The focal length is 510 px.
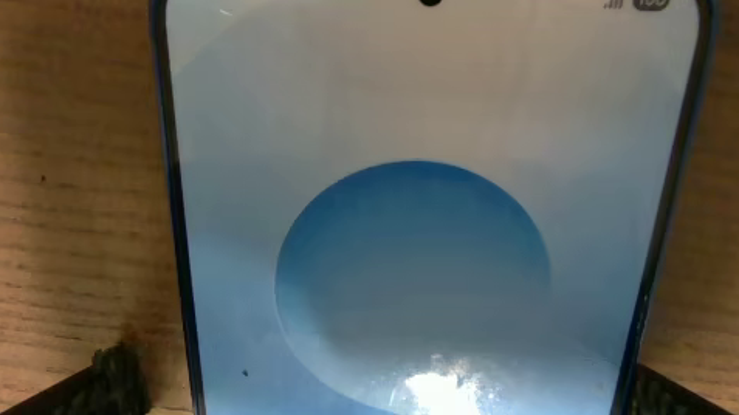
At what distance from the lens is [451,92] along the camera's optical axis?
0.231ft

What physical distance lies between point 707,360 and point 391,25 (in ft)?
0.27

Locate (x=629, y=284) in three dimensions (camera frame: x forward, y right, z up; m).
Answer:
(0.079, 0.041, -0.012)

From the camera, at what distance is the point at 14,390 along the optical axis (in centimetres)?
9.8

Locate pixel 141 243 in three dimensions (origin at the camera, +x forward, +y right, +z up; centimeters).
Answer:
(8.7, -3.9, -0.6)

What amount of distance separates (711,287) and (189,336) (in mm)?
91

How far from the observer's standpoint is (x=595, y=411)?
8.6 centimetres

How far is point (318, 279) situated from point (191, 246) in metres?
0.02

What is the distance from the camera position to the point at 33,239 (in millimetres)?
87

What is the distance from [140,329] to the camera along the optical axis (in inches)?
3.65

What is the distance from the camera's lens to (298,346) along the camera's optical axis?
0.08m

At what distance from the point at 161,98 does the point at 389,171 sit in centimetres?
3.5

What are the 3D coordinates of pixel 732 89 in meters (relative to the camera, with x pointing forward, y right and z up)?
(0.077, 0.056, 0.018)

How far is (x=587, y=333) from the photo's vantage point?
81 millimetres

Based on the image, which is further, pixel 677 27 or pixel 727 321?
pixel 727 321

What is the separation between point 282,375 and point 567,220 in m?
0.05

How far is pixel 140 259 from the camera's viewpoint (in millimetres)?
88

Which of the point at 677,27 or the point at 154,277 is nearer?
the point at 677,27

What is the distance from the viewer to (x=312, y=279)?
0.263 feet
